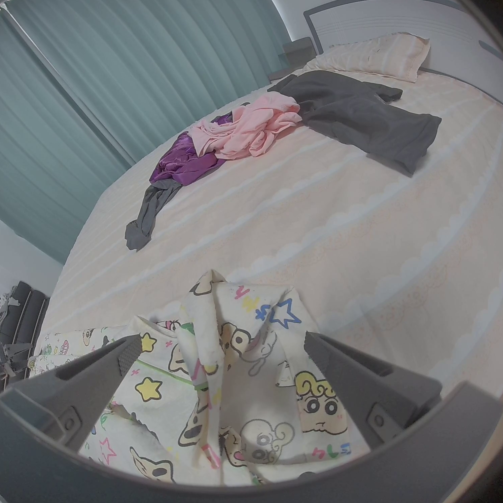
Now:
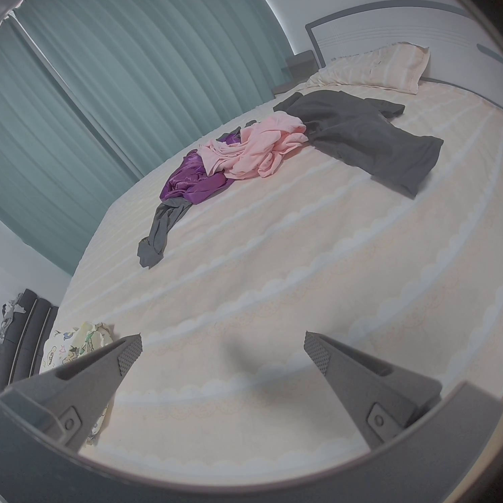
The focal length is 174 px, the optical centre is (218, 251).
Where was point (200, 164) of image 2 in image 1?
[190, 145]
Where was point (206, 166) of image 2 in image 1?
[196, 147]
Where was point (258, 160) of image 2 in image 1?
[249, 138]
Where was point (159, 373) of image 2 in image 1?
[143, 357]
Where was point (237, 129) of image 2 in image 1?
[230, 112]
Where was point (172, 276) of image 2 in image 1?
[159, 257]
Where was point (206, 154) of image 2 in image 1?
[196, 134]
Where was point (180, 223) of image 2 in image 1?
[169, 205]
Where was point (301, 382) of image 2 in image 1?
[292, 367]
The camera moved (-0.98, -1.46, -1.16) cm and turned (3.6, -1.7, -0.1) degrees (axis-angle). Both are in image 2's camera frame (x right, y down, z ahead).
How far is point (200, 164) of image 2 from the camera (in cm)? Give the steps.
Same point in image 1: (190, 145)
Lens distortion: too large to triangulate
Depth ~ 41.7 cm
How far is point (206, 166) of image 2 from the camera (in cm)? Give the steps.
Same point in image 1: (196, 147)
Lens distortion: too large to triangulate
Depth ~ 39.2 cm
